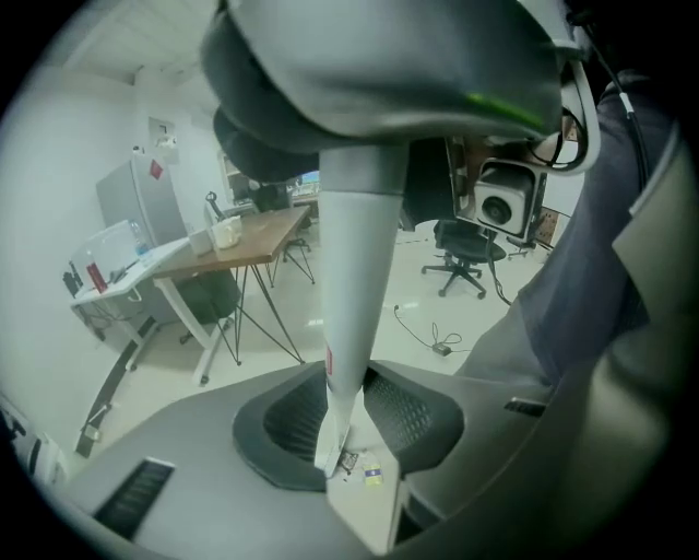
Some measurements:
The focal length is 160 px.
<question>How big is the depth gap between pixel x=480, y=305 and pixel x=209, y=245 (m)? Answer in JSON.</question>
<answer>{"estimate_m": 0.638}</answer>
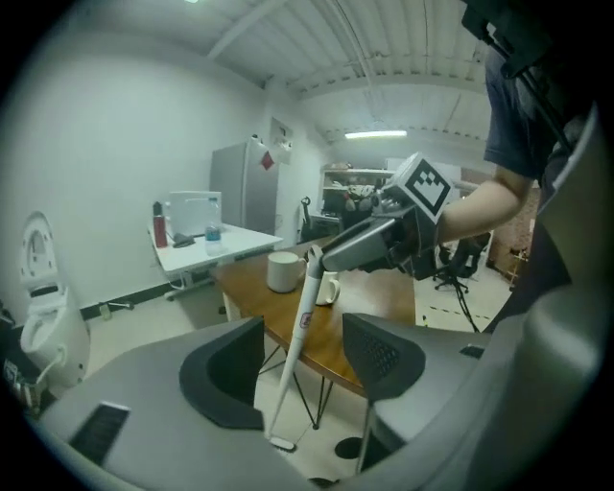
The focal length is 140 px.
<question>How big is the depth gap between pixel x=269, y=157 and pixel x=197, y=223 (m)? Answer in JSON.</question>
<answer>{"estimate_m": 0.609}</answer>
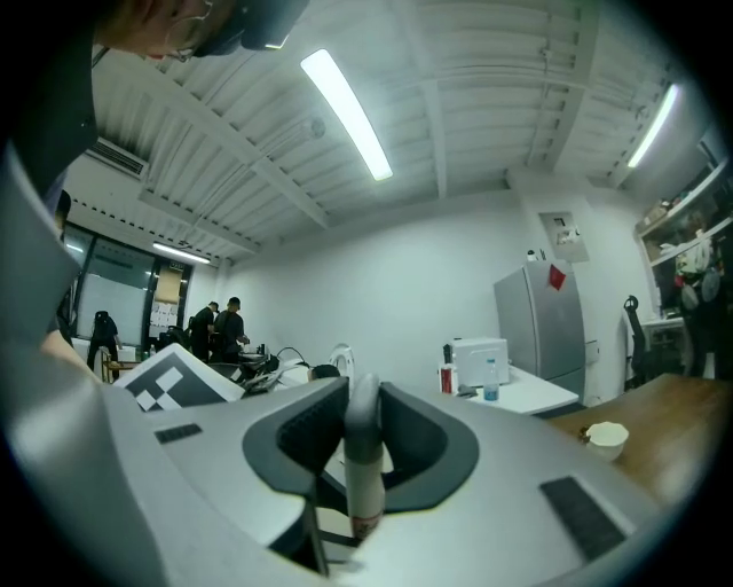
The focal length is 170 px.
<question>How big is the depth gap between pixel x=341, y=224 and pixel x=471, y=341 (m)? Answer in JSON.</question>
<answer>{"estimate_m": 1.422}</answer>
